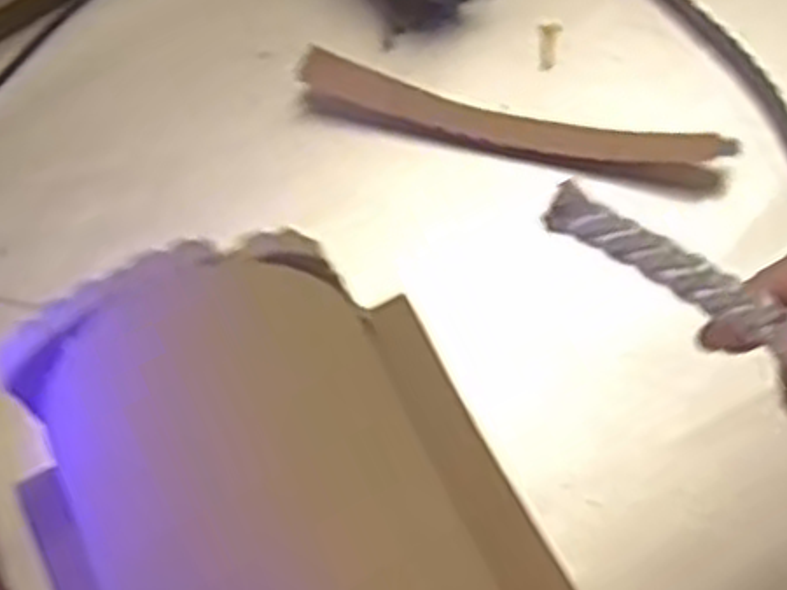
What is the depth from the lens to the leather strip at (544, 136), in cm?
50.0
